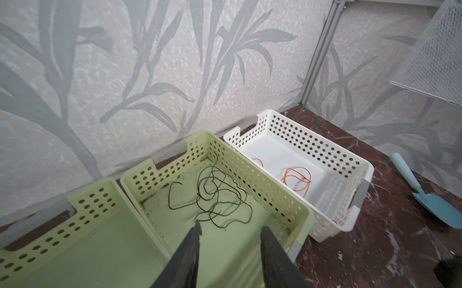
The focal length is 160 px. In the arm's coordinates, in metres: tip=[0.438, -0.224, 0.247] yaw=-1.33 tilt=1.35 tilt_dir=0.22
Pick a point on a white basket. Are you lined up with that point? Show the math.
White basket: at (325, 149)
Spot straight below the gripper: below the picture
Offset right in the picture ~ 0.271 m
Offset up in the picture ~ 0.287 m
Picture right, in the arm's axes = (cos(yaw), sin(yaw)) = (cos(-1.33), sin(-1.33)) = (0.238, -0.971)
Picture up, in the arm's axes = (-sin(yaw), cos(yaw)) = (0.971, 0.238)
Move = offset right * picture right + offset up * picture up = 0.271 * (0.238, -0.971) + 0.287 * (0.971, 0.238) = (0.343, -0.195) m
Target = tip + move = (0.438, -0.224) + (0.343, -0.195) = (0.781, -0.419) m
Distance to move = sqrt(0.343**2 + (-0.195)**2) = 0.395 m
Lined up (within 0.02 m)? 0.395 >= 0.02, so no
